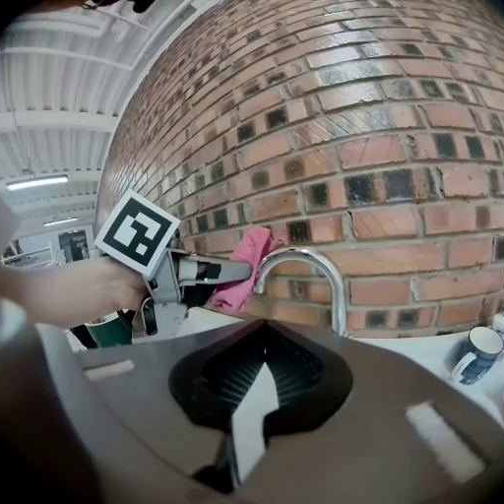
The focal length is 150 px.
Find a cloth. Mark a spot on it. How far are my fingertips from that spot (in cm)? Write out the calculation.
Where the fingertips would meet: at (255, 318), depth ~ 10.7 cm
Cloth: at (249, 253), depth ~ 22.9 cm
Forward = object depth - fingertip depth = 22.9 - 10.7 = 12.2 cm
Right of the fingertips ~ -1.7 cm
Down from the fingertips ~ -4.6 cm
Distance = sqrt(forward**2 + right**2 + down**2) = sqrt(12.2**2 + (-1.7)**2 + (-4.6)**2) = 13.1 cm
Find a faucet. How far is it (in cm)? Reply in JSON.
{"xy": [313, 260], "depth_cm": 19.3}
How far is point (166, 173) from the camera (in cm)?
46.1
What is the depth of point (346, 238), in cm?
24.1
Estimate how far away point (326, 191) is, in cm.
24.1
